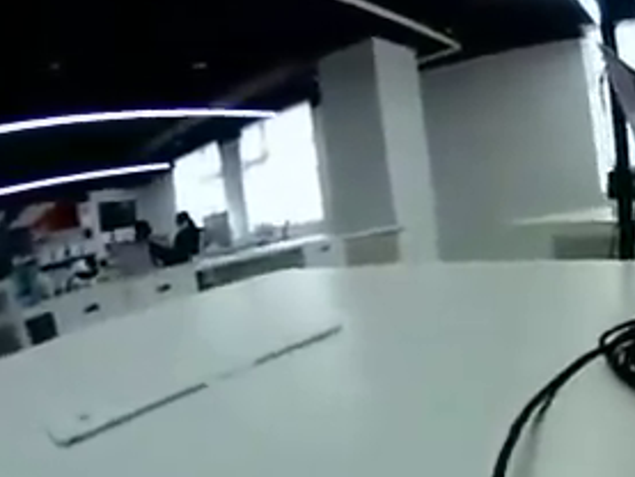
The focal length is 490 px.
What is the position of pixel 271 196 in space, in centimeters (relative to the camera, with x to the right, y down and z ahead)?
(-59.5, -55.3, 619.0)

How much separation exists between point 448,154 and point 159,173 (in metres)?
4.233

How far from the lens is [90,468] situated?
242 mm

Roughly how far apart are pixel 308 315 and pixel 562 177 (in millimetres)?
4583

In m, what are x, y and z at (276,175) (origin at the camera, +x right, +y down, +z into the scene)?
(-0.538, -0.811, 6.132)

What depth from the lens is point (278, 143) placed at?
6.099 m

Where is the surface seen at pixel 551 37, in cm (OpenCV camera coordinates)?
(227.7, -225.2, 436.4)

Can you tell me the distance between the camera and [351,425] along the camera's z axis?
250 mm

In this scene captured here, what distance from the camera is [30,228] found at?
218.35 inches

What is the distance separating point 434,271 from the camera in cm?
81.8

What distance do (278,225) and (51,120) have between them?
3.126 m

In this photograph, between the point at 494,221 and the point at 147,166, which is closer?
the point at 494,221

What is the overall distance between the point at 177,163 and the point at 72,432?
7130 millimetres

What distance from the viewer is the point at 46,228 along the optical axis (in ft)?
18.720

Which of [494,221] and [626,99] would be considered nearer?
[626,99]

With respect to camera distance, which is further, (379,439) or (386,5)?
(386,5)

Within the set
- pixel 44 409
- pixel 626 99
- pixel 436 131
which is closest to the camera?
pixel 44 409

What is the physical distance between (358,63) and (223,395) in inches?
192.14

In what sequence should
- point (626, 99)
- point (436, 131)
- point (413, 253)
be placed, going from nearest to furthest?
point (626, 99) < point (413, 253) < point (436, 131)

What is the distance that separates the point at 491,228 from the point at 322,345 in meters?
4.903

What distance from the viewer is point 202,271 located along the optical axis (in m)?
2.977

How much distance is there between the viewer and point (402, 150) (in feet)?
15.761

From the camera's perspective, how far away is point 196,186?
689.7 cm
